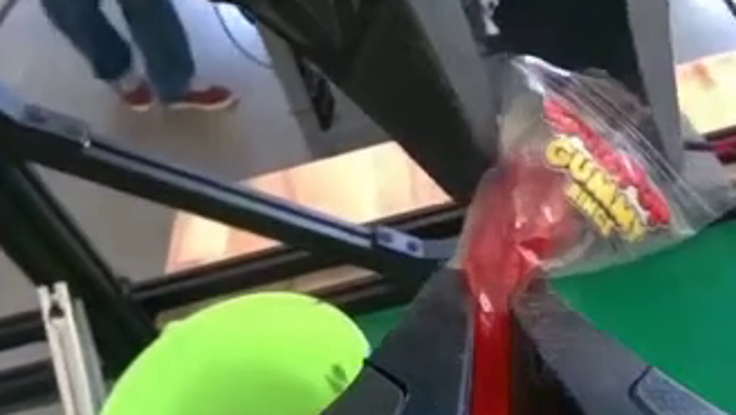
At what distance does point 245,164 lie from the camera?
204.9cm

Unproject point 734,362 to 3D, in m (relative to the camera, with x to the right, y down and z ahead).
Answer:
(0.218, 0.092, 0.418)

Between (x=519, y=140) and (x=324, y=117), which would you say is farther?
(x=324, y=117)

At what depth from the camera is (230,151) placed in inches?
83.34

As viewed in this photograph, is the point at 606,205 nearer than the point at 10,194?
Yes

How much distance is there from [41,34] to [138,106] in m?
0.972

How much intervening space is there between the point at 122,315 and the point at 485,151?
17.66 inches

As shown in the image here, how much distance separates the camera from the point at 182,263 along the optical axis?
62.3 centimetres

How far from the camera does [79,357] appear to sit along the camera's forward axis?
482 millimetres

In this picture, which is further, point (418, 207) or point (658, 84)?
point (418, 207)

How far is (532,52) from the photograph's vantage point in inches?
6.14

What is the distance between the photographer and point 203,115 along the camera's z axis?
2.301 meters

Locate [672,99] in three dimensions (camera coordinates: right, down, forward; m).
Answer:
(0.052, -0.019, 0.121)

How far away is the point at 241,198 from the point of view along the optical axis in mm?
454

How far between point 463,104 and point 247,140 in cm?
205.6

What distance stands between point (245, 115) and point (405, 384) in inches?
86.99

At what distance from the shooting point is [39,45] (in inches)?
120.10

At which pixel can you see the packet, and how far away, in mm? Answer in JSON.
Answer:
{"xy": [602, 160], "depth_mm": 111}
